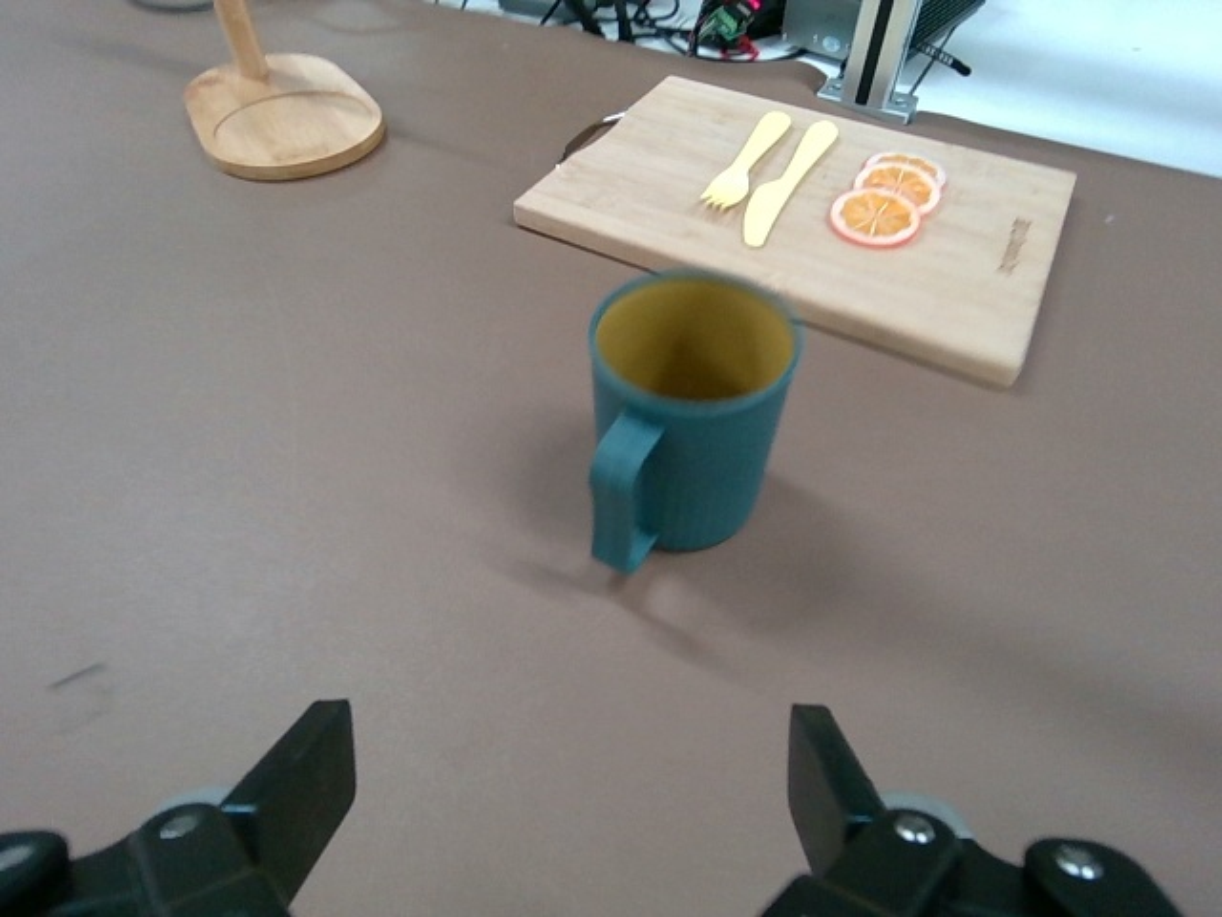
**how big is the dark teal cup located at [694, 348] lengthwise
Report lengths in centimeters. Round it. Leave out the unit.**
12

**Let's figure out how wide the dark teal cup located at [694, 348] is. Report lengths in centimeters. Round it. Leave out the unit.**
7

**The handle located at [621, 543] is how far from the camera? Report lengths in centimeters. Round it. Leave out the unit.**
31

